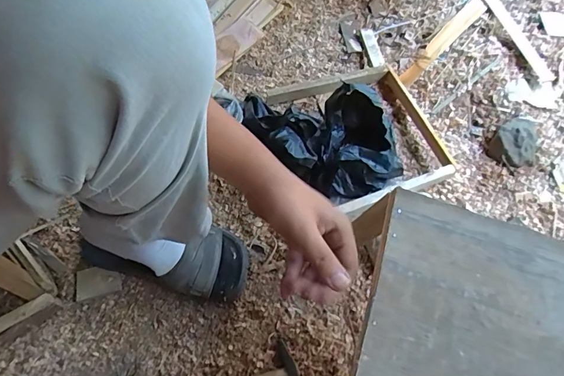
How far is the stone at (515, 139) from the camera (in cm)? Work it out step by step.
Endpoints: (487, 145), (537, 144)
True size ~ 9.0 cm
Size in pixels = sqrt((537 - 487)**2 + (145 - 144)**2) = 50 px
Focal length ~ 380 px
Distance = focal length * true size / size in pixels = 380 * 9.0 / 50 = 68.4 cm
